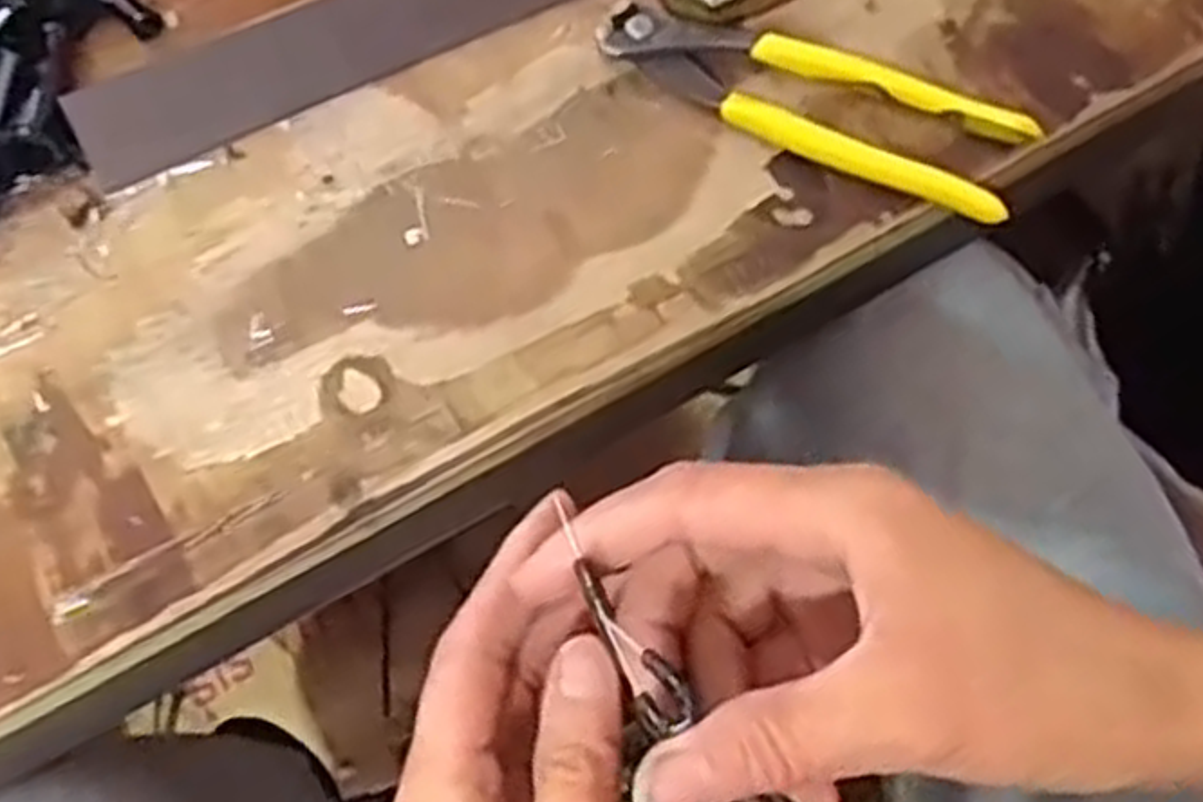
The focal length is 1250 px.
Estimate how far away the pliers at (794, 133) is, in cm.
47.2
